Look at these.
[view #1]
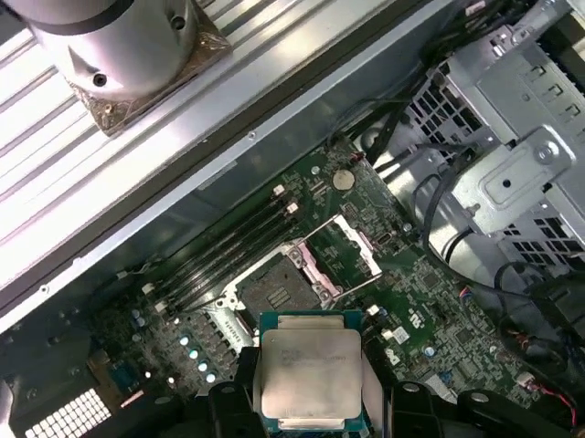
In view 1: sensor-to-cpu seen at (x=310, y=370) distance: 15.4 cm
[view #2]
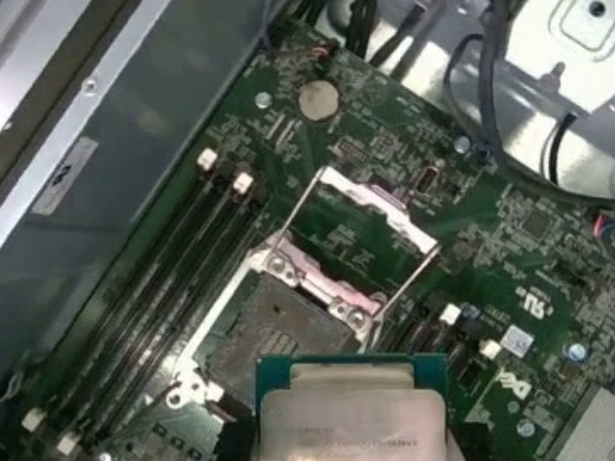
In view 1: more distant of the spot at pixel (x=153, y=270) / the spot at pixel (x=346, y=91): the spot at pixel (x=153, y=270)
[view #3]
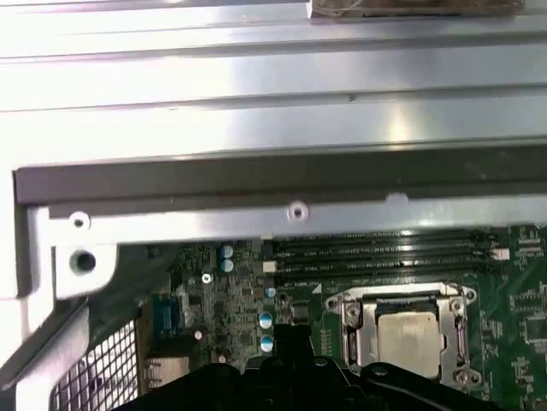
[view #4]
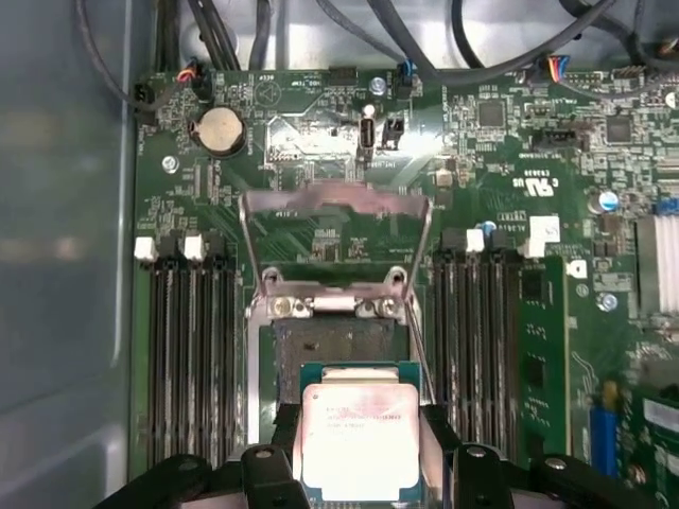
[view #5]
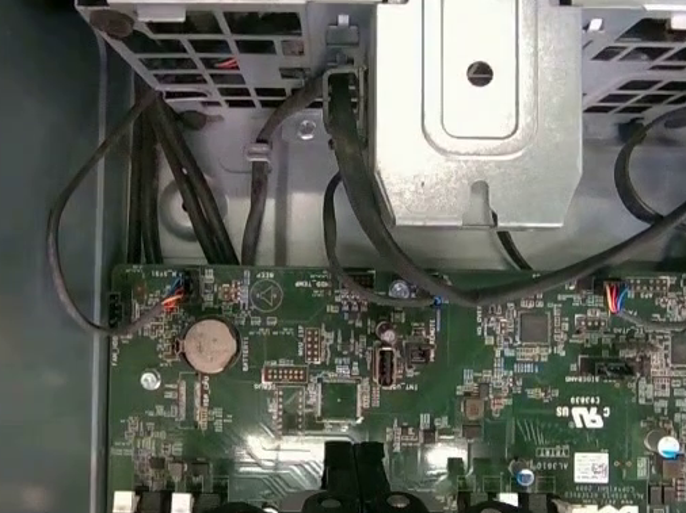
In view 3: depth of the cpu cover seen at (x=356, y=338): 22.0 cm
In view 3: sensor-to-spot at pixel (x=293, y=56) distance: 25.2 cm
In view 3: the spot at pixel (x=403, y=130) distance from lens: 25.9 cm
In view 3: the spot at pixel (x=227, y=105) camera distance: 25.4 cm
